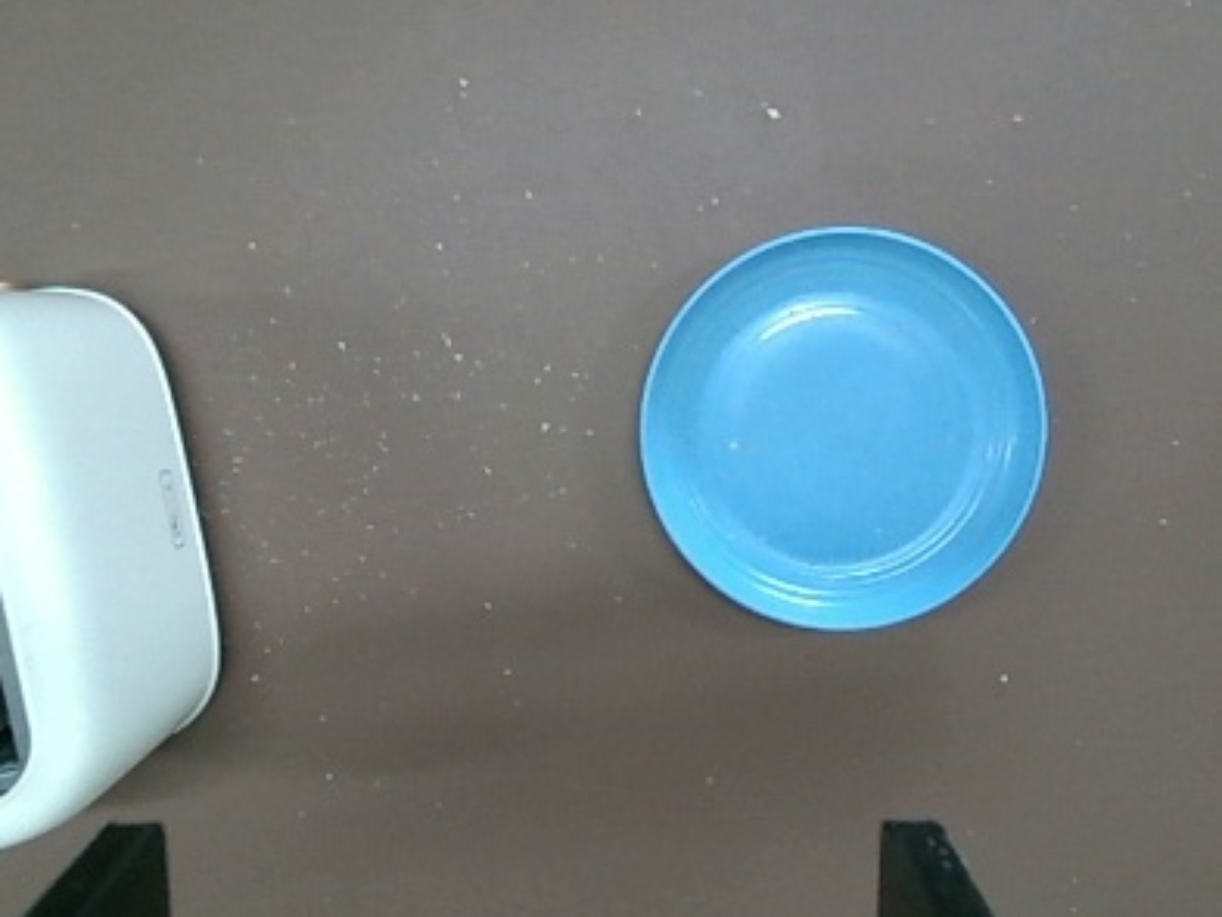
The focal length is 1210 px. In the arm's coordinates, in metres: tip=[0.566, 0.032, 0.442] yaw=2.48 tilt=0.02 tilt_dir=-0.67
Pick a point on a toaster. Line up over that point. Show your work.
Toaster: at (69, 536)
Going straight down, the gripper lands at: (605, 437)
Error right in the picture ≈ -0.209 m
Error up in the picture ≈ -0.017 m
Picture right, in the arm's axes = (cos(yaw), sin(yaw)) = (cos(2.48), sin(2.48)) = (-0.789, 0.614)
Picture up, in the arm's axes = (-sin(yaw), cos(yaw)) = (-0.614, -0.789)
Move = error right × picture right + error up × picture up = -0.209 × (-0.789, 0.614) + (-0.017) × (-0.614, -0.789) = (0.175, -0.115) m
Target = tip + move = (0.566, 0.032) + (0.175, -0.115) = (0.741, -0.083) m
Distance to move = √(0.175² + (-0.115)²) = 0.209 m
Already lined up (within 0.02 m)? 0.209 ≥ 0.02, so no
